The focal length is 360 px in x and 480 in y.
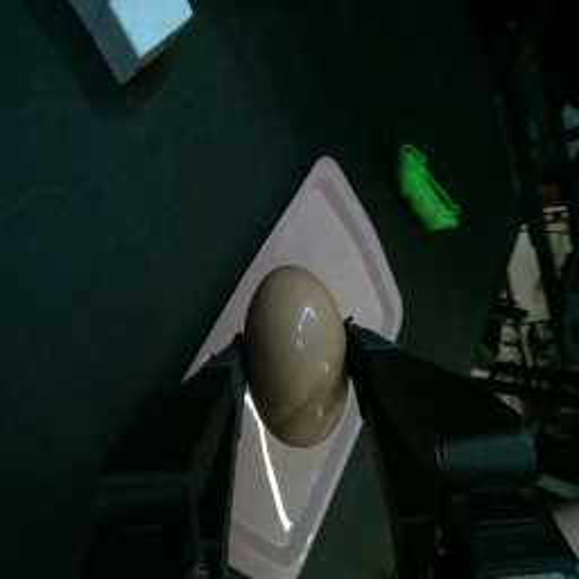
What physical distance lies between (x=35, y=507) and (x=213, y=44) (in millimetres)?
225

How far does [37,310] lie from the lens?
0.575 feet

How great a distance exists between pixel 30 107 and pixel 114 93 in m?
0.04

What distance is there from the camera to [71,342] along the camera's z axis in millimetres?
184

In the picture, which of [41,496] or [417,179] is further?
[417,179]

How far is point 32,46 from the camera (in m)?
0.17

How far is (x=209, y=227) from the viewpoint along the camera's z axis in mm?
229

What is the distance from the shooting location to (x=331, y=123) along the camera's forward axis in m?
0.31

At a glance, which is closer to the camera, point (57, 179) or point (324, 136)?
point (57, 179)

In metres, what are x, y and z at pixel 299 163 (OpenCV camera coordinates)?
(0.007, -0.077, 0.285)

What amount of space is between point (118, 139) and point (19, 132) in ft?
0.15

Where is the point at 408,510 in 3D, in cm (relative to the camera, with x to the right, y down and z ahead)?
(3.4, 4.8, 10.3)

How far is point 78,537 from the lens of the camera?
0.616 feet

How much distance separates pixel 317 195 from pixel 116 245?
0.537 ft

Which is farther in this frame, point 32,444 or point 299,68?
point 299,68

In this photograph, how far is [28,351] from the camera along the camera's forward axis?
173 mm

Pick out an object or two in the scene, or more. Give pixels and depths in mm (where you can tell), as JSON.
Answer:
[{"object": "pink board", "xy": [340, 215], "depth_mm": 318}, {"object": "tan egg", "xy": [301, 351]}]

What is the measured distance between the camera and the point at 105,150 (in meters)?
0.19
